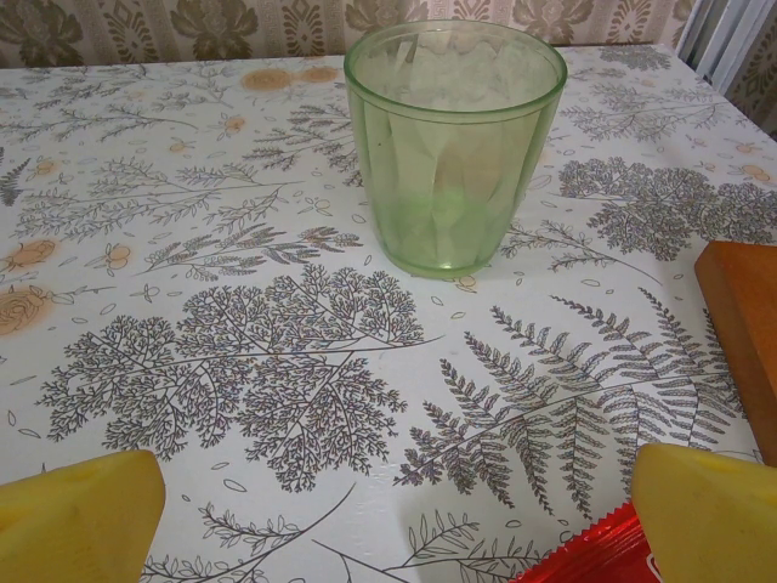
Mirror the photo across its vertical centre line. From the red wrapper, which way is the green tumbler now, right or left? right
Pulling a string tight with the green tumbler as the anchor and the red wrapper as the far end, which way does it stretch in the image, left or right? right
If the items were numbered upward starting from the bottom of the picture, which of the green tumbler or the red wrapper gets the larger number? the green tumbler
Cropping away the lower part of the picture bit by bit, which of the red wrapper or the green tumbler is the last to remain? the green tumbler
